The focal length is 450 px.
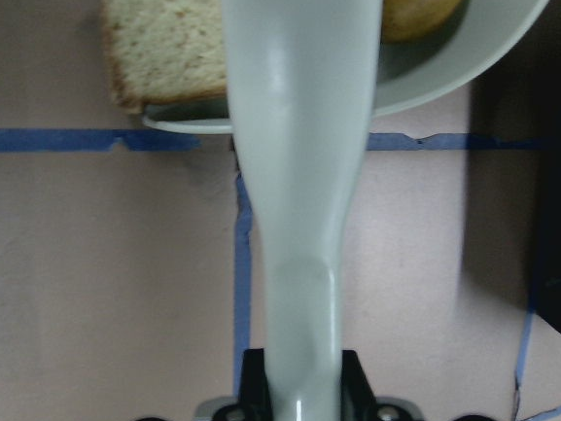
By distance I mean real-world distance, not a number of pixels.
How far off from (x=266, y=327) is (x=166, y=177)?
112mm

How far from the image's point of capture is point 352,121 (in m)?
0.126

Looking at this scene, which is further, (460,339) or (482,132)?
(460,339)

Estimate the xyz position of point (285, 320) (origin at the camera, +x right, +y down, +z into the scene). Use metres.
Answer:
(0.001, 0.032, 0.131)

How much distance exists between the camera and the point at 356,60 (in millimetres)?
121

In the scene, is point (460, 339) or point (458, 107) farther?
point (460, 339)

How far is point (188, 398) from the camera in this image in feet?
0.837

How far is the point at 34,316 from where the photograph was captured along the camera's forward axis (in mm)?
214

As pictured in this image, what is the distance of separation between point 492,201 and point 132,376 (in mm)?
246

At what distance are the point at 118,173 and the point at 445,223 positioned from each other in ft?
0.654

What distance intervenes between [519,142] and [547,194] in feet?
0.163

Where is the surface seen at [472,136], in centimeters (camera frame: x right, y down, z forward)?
(11.8, -4.5, 28.1)

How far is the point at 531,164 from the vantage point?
0.304 meters

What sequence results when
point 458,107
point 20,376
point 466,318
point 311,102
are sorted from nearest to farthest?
point 311,102 → point 20,376 → point 458,107 → point 466,318

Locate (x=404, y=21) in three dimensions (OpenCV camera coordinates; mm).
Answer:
(59, -90, 217)

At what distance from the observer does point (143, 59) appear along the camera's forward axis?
193 millimetres

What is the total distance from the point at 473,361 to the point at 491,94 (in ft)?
0.617

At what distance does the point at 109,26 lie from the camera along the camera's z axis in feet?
0.612

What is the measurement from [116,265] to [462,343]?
0.794 feet

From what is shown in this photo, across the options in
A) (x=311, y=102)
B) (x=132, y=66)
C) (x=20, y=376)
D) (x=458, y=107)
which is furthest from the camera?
(x=458, y=107)

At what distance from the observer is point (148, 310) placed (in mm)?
234

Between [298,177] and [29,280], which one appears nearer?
[298,177]

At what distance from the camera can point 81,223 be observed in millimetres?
212
